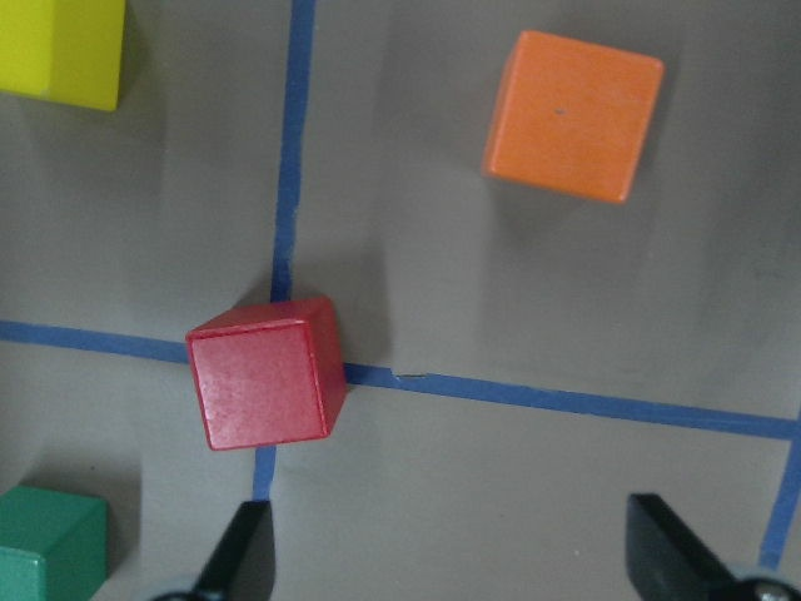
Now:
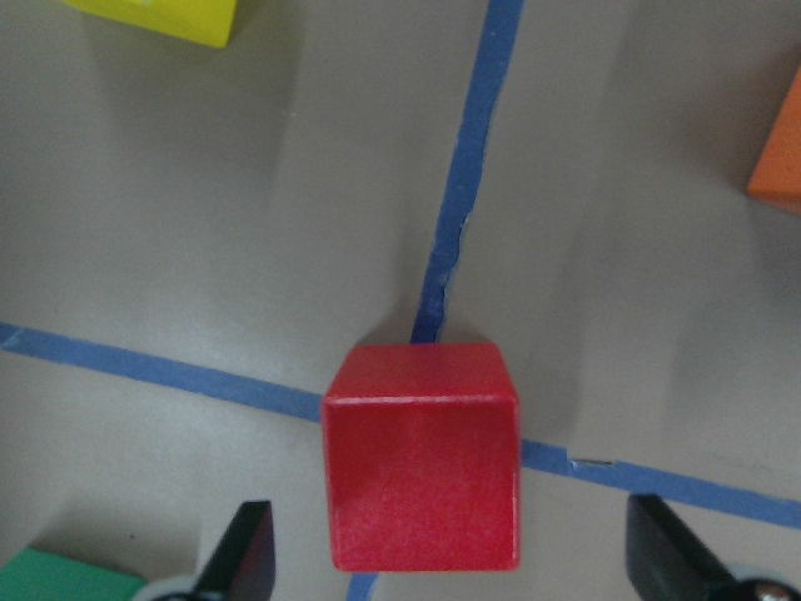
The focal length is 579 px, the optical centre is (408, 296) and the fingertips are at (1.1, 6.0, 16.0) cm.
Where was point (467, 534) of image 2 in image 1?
[292, 417]
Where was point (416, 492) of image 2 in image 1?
[255, 392]
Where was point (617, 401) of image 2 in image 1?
[420, 330]
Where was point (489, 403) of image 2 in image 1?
[295, 325]
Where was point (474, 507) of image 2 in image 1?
[295, 398]
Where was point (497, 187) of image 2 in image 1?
[313, 186]
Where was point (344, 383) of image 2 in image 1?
[206, 326]
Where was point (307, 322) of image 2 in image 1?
[196, 295]
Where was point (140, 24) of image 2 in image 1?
[57, 101]
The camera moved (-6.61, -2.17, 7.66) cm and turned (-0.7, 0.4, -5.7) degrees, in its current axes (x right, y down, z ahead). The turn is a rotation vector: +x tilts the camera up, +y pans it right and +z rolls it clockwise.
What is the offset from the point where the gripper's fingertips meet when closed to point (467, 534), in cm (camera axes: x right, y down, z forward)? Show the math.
Match in image 1: (292, 417)
Lens distortion: small
Corrected for the turn = (292, 417) rotated by (0.7, -0.4, 5.7) degrees = (277, 398)
Parallax in x = 277 - 467 = -190 px
Pixels from centre = 277 - 408 = -131 px
Depth = (focal length * move right - pixels from centre * move ahead) / parallax = (579 * (-6.61) - (-131) * 7.66) / (-190) = (-3827.19 - (-1003.46)) / (-190) = -2823.73 / (-190) = 14.9 cm
Right of the camera = (x - centre x) * depth / focal length = (467 - 408) * 14.9 / 579 = 1.5 cm
Down from the camera = (y - centre y) * depth / focal length = (534 - 296) * 14.9 / 579 = 6.1 cm
Offset = (right, down, depth) - fingertips = (1.5, 6.1, 14.9) - (1.1, 6.0, 16.0) = (0.4, 0.1, -1.1) cm
Would the fingertips close on that exact spot? yes
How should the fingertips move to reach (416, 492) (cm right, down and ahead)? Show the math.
Match in image 1: (255, 392)
Lens distortion: small
Corrected for the turn = (255, 392) rotated by (0.7, -0.4, 5.7) degrees = (243, 369)
Parallax in x = 243 - 416 = -173 px
Pixels from centre = 243 - 408 = -165 px
Depth = (focal length * move right - pixels from centre * move ahead) / parallax = (579 * (-6.61) - (-165) * 7.66) / (-173) = (-3827.19 - (-1263.9)) / (-173) = -2563.29 / (-173) = 14.8 cm
Right of the camera = (x - centre x) * depth / focal length = (416 - 408) * 14.8 / 579 = 0.2 cm
Down from the camera = (y - centre y) * depth / focal length = (492 - 296) * 14.8 / 579 = 5.0 cm
Offset = (right, down, depth) - fingertips = (0.2, 5.0, 14.8) - (1.1, 6.0, 16.0) = (-0.9, -1.0, -1.2) cm
Would the fingertips close on that exact spot? maybe
